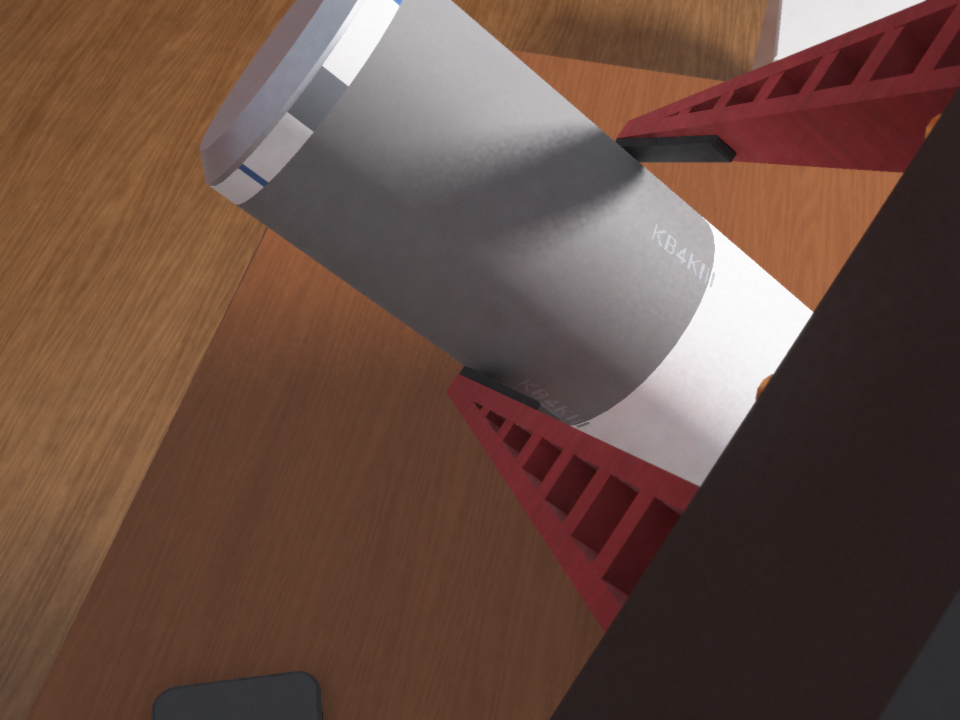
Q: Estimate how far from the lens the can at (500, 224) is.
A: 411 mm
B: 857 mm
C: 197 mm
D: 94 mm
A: C: 197 mm
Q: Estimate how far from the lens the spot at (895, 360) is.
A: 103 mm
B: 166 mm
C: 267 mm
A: A: 103 mm
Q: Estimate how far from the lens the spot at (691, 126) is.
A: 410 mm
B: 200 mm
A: B: 200 mm
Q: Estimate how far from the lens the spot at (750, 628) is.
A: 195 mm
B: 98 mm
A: B: 98 mm
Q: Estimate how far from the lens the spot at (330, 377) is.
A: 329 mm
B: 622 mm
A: B: 622 mm
